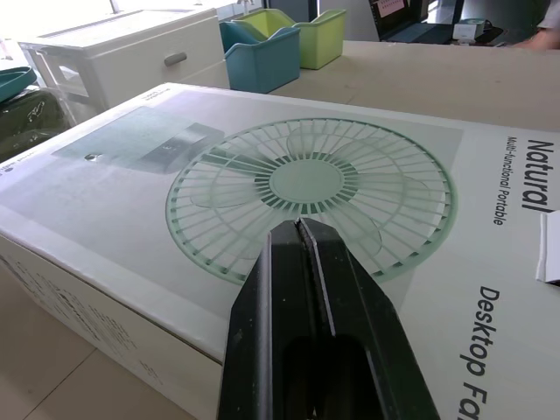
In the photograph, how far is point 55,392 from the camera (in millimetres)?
163

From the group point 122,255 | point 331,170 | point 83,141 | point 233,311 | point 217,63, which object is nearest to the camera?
point 233,311

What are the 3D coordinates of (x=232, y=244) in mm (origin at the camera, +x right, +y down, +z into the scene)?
(-16, 12, 113)

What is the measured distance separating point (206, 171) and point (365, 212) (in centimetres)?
7.0

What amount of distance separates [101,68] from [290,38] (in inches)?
9.77

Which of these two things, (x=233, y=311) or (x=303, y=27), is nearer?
(x=233, y=311)

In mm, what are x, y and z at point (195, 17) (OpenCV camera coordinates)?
(-92, -205, 369)

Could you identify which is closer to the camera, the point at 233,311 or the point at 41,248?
the point at 233,311

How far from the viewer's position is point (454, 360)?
0.08 m

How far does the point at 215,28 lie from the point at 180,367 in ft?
1.27

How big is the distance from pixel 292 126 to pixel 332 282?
0.394 ft

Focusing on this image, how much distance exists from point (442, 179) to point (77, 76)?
318mm

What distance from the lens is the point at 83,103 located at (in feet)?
1.05

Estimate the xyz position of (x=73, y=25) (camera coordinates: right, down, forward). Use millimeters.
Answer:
(-223, -195, 367)

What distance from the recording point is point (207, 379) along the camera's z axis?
0.10 meters

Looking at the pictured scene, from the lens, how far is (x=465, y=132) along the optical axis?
0.511 ft

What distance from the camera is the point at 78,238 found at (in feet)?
0.40

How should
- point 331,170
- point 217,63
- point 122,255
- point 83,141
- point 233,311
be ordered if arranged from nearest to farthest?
point 233,311
point 122,255
point 331,170
point 83,141
point 217,63

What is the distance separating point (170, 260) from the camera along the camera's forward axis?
11.0cm

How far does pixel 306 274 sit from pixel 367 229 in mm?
50

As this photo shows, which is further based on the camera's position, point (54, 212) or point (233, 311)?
point (54, 212)

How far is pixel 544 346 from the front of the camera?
0.08 metres

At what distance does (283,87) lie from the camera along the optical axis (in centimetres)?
46.5
